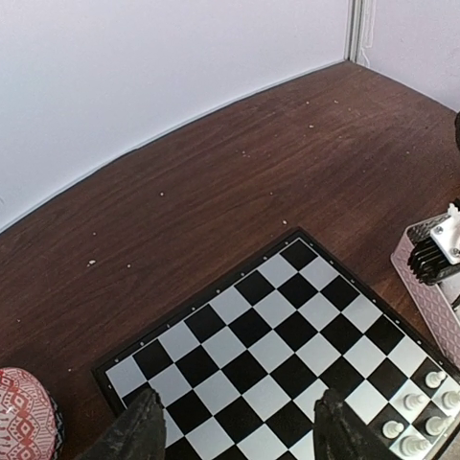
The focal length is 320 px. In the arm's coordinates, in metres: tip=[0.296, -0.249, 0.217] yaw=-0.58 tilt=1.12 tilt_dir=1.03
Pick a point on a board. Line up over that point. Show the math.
Board: at (287, 328)
Spot straight below the gripper: (255, 442)
Gap right in the image ≈ 0.032 m
Gap up in the image ≈ 0.107 m
Image right, in the arm's axes = (cos(yaw), sin(yaw)) = (cos(-0.58), sin(-0.58)) = (0.836, -0.548)
Image up, in the arm's axes = (-sin(yaw), cos(yaw)) = (0.548, 0.836)
Move = gap right × image right + gap up × image up = 0.032 × (0.836, -0.548) + 0.107 × (0.548, 0.836) = (0.085, 0.072) m
New position = tip + move = (0.296, -0.249) + (0.085, 0.072) = (0.381, -0.177) m
Length of the move = √(0.085² + 0.072²) = 0.111 m
Lined up before moving (within 0.02 m)? 0.111 ≥ 0.02, so no
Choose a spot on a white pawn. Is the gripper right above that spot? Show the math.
White pawn: at (392, 428)
Spot straight below the gripper: (255, 442)
Gap right in the image ≈ 0.121 m
Gap up in the image ≈ -0.001 m
Image right, in the arm's axes = (cos(yaw), sin(yaw)) = (cos(-0.58), sin(-0.58)) = (0.836, -0.548)
Image up, in the arm's axes = (-sin(yaw), cos(yaw)) = (0.548, 0.836)
Move = gap right × image right + gap up × image up = 0.121 × (0.836, -0.548) + (-0.001) × (0.548, 0.836) = (0.101, -0.067) m
New position = tip + move = (0.296, -0.249) + (0.101, -0.067) = (0.397, -0.316) m
Length of the move = √(0.101² + (-0.067)²) = 0.121 m
Lined up (within 0.02 m)? 0.121 ≥ 0.02, so no
